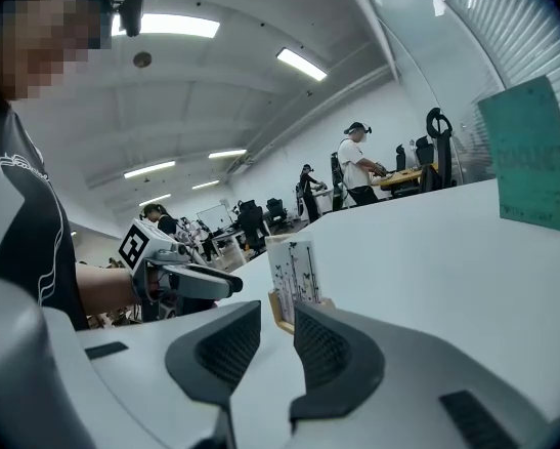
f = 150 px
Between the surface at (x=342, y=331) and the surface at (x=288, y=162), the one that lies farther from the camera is the surface at (x=288, y=162).
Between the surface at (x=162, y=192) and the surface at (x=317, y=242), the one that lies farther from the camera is the surface at (x=162, y=192).
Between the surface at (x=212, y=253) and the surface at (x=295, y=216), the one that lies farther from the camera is the surface at (x=295, y=216).
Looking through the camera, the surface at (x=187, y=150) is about 4.32 meters away.
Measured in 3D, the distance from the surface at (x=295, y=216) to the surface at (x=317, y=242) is 5.06 meters.
